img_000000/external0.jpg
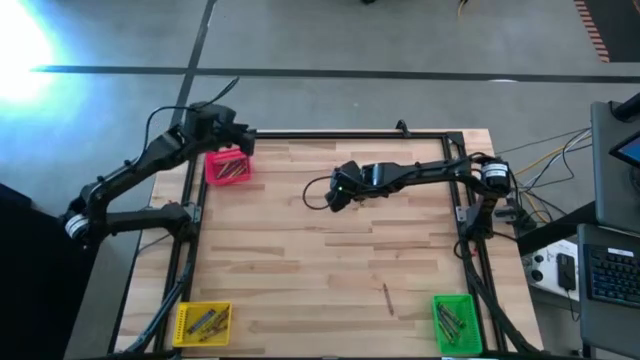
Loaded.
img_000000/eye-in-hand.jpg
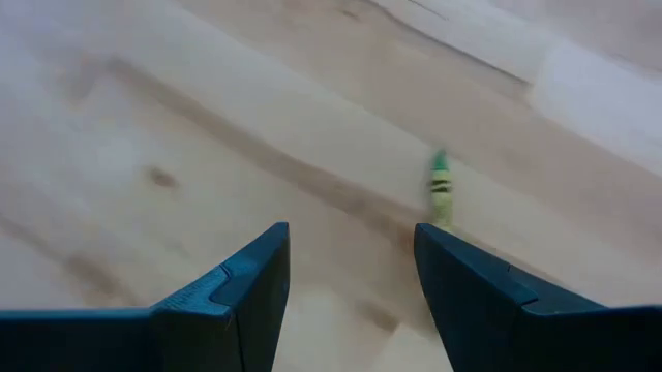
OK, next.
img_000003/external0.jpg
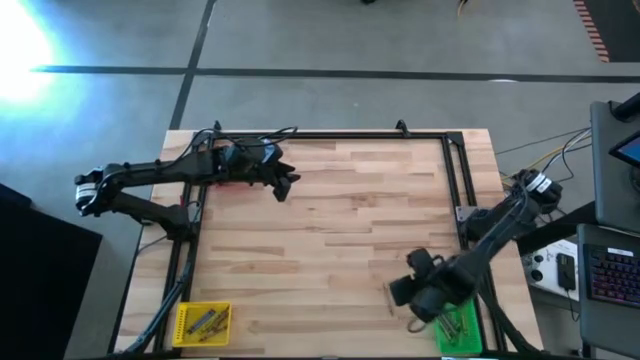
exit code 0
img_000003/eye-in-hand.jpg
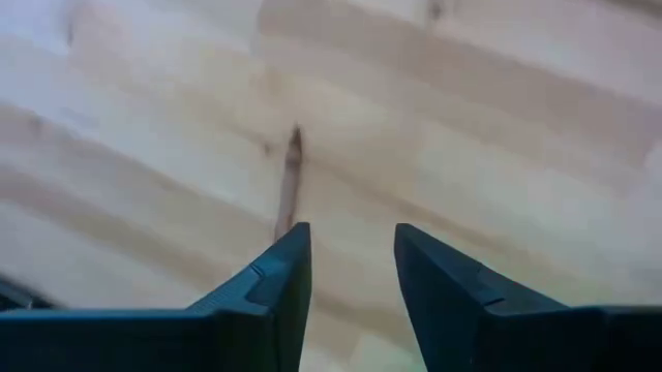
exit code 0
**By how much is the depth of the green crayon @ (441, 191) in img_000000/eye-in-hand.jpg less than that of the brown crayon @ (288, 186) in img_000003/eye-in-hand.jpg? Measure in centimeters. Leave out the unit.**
2.7

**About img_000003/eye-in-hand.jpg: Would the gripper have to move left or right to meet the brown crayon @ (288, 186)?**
left

